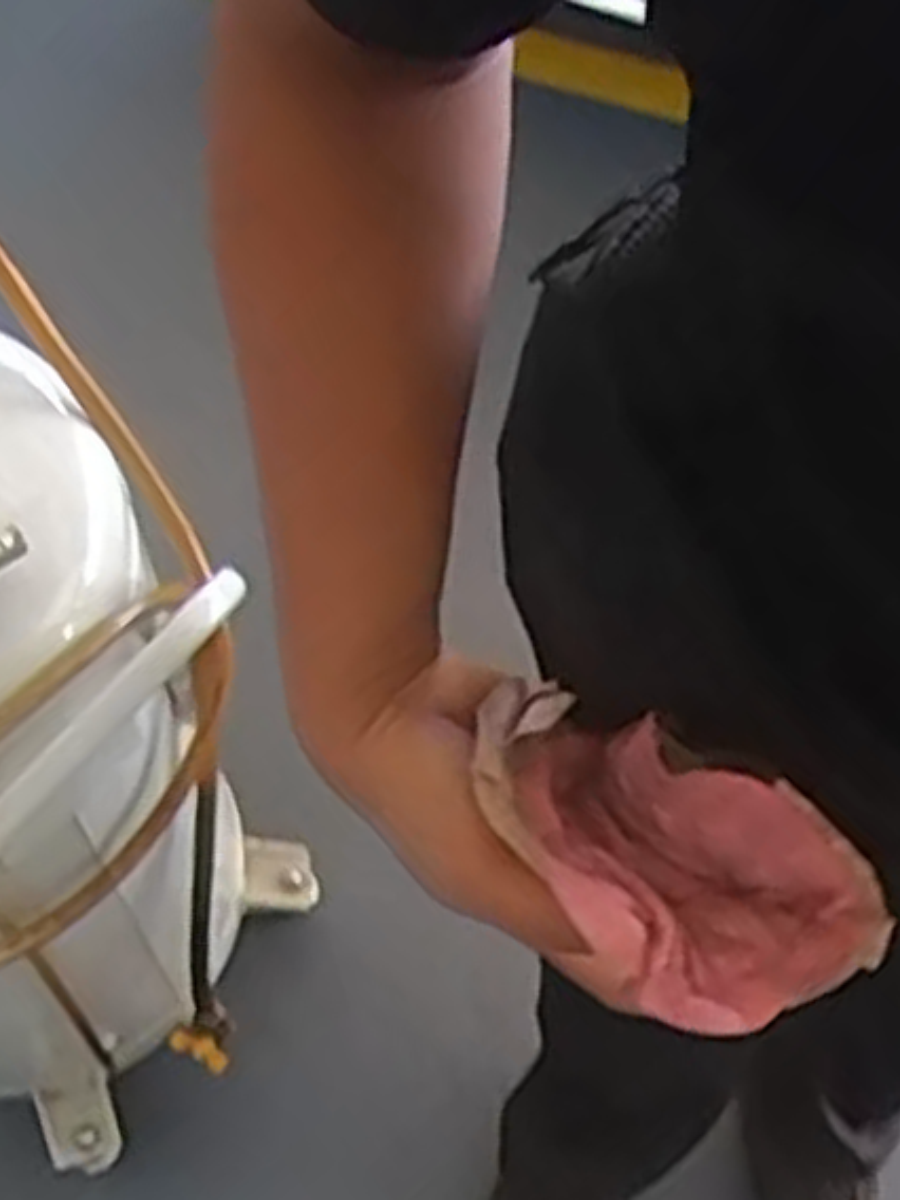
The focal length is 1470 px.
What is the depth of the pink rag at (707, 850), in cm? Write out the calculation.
Endpoints: (471, 758), (884, 952)
True size ~ 15.1 cm
Size in pixels = sqrt((884 - 471)**2 + (952 - 758)**2) = 456 px
Depth = focal length * true size / size in pixels = 1470 * 15.1 / 456 = 48.7 cm
